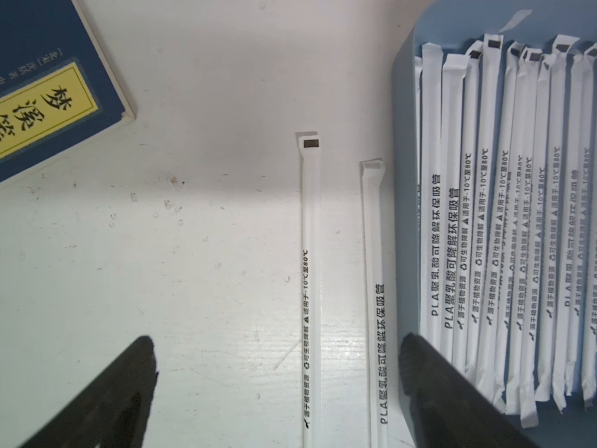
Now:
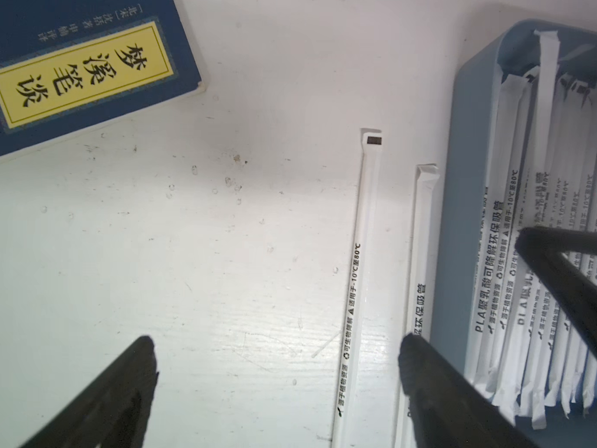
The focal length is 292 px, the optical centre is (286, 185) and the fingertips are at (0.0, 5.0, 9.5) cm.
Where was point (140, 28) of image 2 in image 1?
[62, 70]
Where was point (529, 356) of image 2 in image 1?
[509, 349]
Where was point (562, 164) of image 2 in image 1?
[520, 140]
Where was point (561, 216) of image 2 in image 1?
[528, 195]
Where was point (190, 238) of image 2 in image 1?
[136, 263]
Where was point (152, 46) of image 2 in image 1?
[75, 85]
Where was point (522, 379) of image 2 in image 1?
[505, 375]
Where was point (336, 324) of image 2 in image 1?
[295, 333]
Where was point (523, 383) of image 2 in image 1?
[506, 378]
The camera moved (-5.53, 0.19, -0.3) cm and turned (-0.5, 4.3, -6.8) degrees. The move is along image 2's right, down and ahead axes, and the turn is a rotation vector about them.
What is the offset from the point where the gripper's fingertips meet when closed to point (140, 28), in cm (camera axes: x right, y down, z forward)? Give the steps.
Same point in image 1: (62, 70)
Lens distortion: small
Without the rotation = (62, 70) rotated by (0.5, -4.3, 6.8) degrees = (41, 31)
Disparity in x = 41 − 140 = -99 px
Pixels from centre = 41 − 286 = -245 px
Depth = (focal length × move right − pixels from centre × move ahead) / disparity = (292 × (-5.53) − (-245) × (-0.3)) / (-99) = (-1614.76 − 73.5) / (-99) = -1688.26 / (-99) = 17.1 cm
Right of the camera ≈ -8.6 cm
Down from the camera ≈ -8.7 cm
From the fingertips = (right, down, depth) − fingertips = (-8.6, -8.7, 17.1) − (0.0, 5.0, 9.5) = (-8.6, -13.7, 7.6) cm
Would the fingertips close on that exact spot? no
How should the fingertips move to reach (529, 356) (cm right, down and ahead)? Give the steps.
Same point in image 1: (509, 349)
Lens distortion: small
Without the rotation = (509, 349) rotated by (0.5, -4.3, 6.8) degrees = (456, 360)
Disparity in x = 456 − 529 = -73 px
Pixels from centre = 456 − 286 = 170 px
Depth = (focal length × move right − pixels from centre × move ahead) / disparity = (292 × (-5.53) − 170 × (-0.3)) / (-73) = (-1614.76 − (-51)) / (-73) = -1563.76 / (-73) = 21.4 cm
Right of the camera ≈ 17.9 cm
Down from the camera ≈ 11.8 cm
From the fingertips = (right, down, depth) − fingertips = (17.9, 11.8, 21.4) − (0.0, 5.0, 9.5) = (17.9, 6.8, 11.9) cm
Would the fingertips close on that exact spot? no
